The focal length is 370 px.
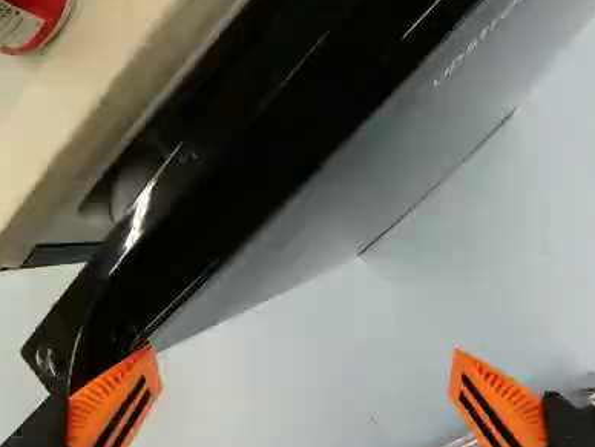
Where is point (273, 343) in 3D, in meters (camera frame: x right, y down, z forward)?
(-0.064, 0.329, 0.971)

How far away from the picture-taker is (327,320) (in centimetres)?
92.7

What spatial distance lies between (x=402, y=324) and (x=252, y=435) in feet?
1.787

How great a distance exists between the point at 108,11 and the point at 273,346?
92.6 cm

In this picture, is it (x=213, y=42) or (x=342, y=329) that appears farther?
(x=342, y=329)

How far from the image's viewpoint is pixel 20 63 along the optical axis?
153 mm

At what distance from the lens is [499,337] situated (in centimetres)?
80.2

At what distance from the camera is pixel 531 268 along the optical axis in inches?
31.06

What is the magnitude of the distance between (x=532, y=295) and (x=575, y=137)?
0.341m

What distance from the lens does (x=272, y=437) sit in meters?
0.966

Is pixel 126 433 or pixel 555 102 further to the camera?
pixel 555 102

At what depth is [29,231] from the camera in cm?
17.1

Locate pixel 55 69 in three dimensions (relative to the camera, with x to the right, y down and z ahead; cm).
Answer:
(-8.9, -5.6, 14.7)

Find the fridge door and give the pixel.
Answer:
(385,157)

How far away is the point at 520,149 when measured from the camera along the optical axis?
2.649ft

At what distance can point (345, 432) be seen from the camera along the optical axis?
0.904 meters

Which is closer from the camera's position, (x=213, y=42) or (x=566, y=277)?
(x=213, y=42)

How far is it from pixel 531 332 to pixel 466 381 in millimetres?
795
